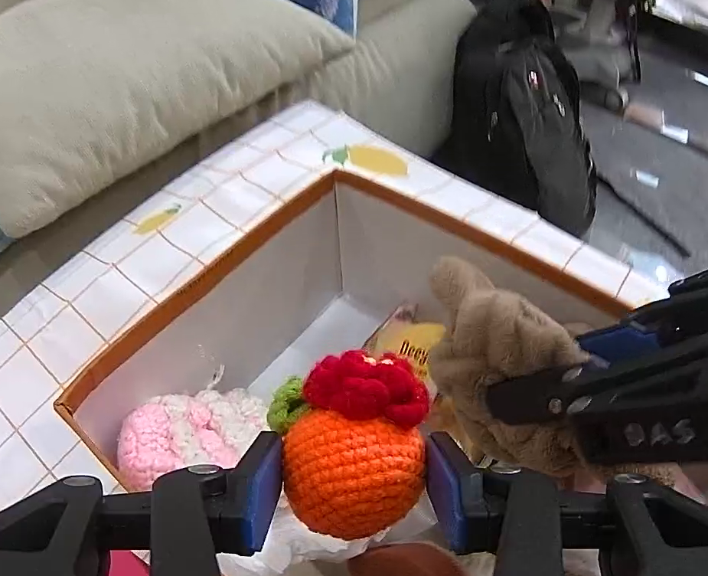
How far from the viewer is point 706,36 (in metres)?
1.459

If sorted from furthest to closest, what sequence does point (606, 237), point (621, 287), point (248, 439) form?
point (606, 237) → point (621, 287) → point (248, 439)

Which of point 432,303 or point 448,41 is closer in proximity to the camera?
point 432,303

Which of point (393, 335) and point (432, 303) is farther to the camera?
point (432, 303)

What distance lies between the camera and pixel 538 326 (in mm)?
197

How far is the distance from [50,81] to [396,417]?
518 mm

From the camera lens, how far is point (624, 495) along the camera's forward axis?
3.36 inches

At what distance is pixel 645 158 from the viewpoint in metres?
1.219

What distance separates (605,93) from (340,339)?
1294mm

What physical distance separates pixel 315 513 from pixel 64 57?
562 millimetres

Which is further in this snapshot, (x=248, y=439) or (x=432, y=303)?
(x=432, y=303)

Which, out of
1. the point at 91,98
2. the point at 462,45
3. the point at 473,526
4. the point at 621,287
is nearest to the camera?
the point at 473,526

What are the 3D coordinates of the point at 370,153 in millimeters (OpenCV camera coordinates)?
(17, -136, 566)

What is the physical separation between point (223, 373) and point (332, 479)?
23.0cm

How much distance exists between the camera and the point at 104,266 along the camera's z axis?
1.468ft

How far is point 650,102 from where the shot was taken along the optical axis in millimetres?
1405

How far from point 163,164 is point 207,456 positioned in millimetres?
388

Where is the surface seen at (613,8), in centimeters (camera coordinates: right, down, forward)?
(70.7, -77.4, 131.8)

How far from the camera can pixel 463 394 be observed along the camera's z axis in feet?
0.705

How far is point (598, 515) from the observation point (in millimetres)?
85

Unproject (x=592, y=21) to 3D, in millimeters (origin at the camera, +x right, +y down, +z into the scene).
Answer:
(667, -755, 1383)

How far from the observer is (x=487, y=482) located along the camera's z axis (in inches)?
4.03

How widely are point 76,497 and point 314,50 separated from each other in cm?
61.9
